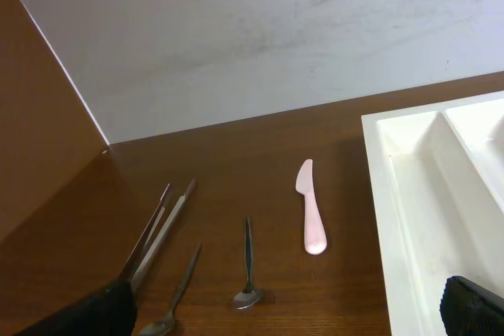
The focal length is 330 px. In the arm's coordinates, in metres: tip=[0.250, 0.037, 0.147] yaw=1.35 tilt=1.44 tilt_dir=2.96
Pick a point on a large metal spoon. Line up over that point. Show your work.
Large metal spoon: at (162, 326)
Where the gripper would land: below the picture
Offset right in the picture ≈ -0.153 m
Offset up in the picture ≈ 0.102 m
Picture right, in the arm's axes = (cos(yaw), sin(yaw)) = (cos(1.35), sin(1.35)) = (0.219, 0.976)
Picture up, in the arm's axes = (-sin(yaw), cos(yaw)) = (-0.976, 0.219)
Move = offset right × picture right + offset up × picture up = -0.153 × (0.219, 0.976) + 0.102 × (-0.976, 0.219) = (-0.133, -0.127) m
New position = tip + move = (0.250, 0.037) + (-0.133, -0.127) = (0.117, -0.090) m
Distance to move = √((-0.133)² + (-0.127)²) = 0.184 m
Lined up already (within 0.02 m)? 0.184 ≥ 0.02, so no
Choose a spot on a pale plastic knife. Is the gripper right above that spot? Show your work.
Pale plastic knife: at (315, 241)
Where the gripper would land: below the picture
Offset right in the picture ≈ -0.012 m
Offset up in the picture ≈ 0.168 m
Picture right, in the arm's axes = (cos(yaw), sin(yaw)) = (cos(1.35), sin(1.35)) = (0.219, 0.976)
Picture up, in the arm's axes = (-sin(yaw), cos(yaw)) = (-0.976, 0.219)
Move = offset right × picture right + offset up × picture up = -0.012 × (0.219, 0.976) + 0.168 × (-0.976, 0.219) = (-0.167, 0.025) m
New position = tip + move = (0.250, 0.037) + (-0.167, 0.025) = (0.083, 0.062) m
Distance to move = √((-0.167)² + 0.025²) = 0.169 m
Lined up (within 0.02 m)? 0.169 ≥ 0.02, so no
